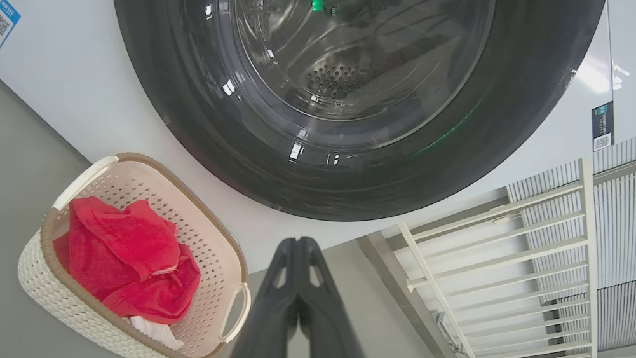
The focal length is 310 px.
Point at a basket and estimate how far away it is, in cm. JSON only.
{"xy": [126, 178], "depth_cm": 44.5}
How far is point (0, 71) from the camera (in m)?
0.40
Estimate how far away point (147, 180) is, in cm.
46.4
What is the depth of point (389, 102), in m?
0.40
